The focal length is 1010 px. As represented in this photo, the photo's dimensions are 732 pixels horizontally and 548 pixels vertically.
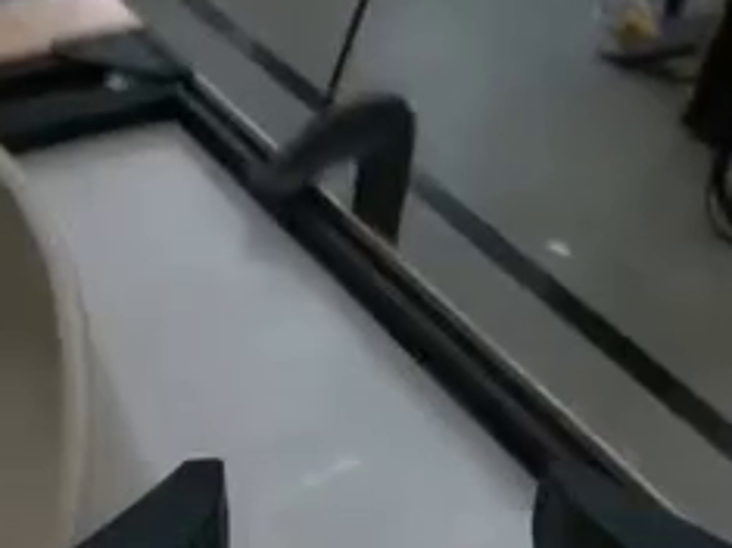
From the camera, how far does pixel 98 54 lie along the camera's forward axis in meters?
0.581

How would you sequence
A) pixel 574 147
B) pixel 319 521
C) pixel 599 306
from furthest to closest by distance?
pixel 574 147, pixel 599 306, pixel 319 521

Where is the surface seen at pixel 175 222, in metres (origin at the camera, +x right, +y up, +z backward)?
(-0.091, 0.024, -0.482)

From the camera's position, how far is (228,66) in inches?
97.45

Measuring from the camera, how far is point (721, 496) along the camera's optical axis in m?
1.600

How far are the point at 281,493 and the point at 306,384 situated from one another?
5.8cm

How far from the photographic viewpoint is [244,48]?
2.564m

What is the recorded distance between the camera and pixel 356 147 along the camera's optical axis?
20.13 inches

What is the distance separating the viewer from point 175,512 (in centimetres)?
8.9

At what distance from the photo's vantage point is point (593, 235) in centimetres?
212.5

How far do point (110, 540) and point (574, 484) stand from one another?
0.045m

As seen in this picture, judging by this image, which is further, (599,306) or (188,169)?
(599,306)

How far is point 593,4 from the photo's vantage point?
309.1 centimetres

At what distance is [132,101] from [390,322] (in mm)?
207

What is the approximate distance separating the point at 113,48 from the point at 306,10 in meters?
2.292

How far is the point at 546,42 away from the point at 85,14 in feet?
7.656

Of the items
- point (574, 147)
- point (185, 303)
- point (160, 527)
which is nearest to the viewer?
point (160, 527)

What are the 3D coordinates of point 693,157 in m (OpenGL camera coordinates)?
(0.749, 0.266, -2.446)

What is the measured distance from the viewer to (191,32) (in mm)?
2594

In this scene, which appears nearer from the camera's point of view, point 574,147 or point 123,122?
point 123,122

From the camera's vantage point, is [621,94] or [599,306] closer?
[599,306]

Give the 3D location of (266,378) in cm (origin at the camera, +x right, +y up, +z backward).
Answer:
(-4.1, -4.2, -40.7)

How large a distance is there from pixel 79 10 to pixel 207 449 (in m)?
0.379
